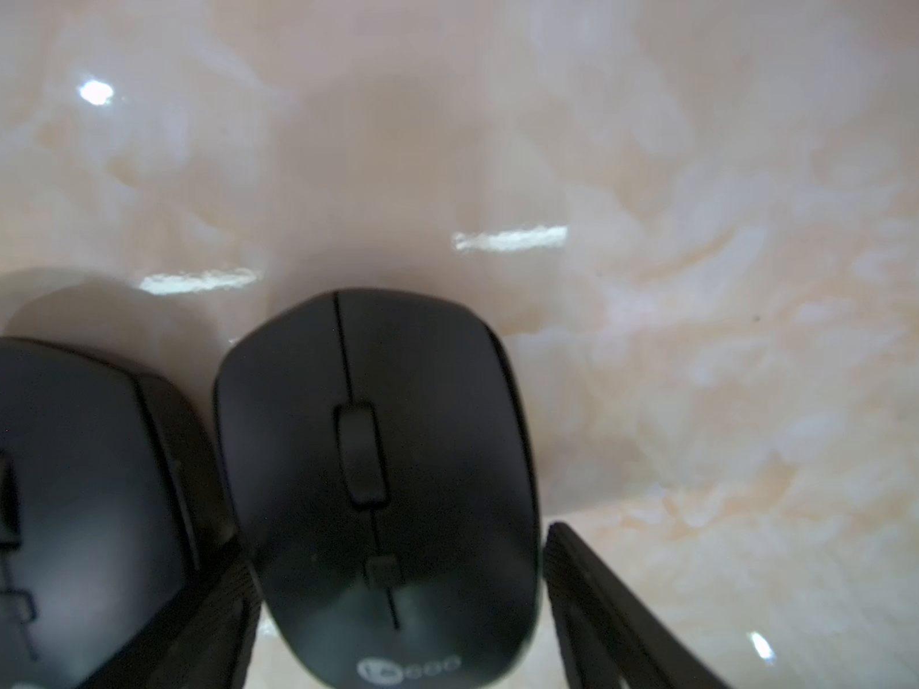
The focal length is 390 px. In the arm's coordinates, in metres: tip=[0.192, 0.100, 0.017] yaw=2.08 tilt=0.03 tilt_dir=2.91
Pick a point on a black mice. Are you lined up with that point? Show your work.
Black mice: pixel (375, 448)
Going straight down, the gripper lands at: (409, 551)
Gap right in the image ≈ -0.006 m
Gap up in the image ≈ 0.045 m
Image right, in the arm's axes = (cos(yaw), sin(yaw)) = (cos(2.08), sin(2.08)) = (-0.487, 0.873)
Image up, in the arm's axes = (-sin(yaw), cos(yaw)) = (-0.873, -0.487)
Move = gap right × image right + gap up × image up = -0.006 × (-0.487, 0.873) + 0.045 × (-0.873, -0.487) = (-0.036, -0.027) m
Goal = tip + move = (0.192, 0.100) + (-0.036, -0.027) = (0.156, 0.073) m
Length of the move = √((-0.036)² + (-0.027)²) = 0.045 m
Lined up (within 0.02 m)? 0.045 ≥ 0.02, so no
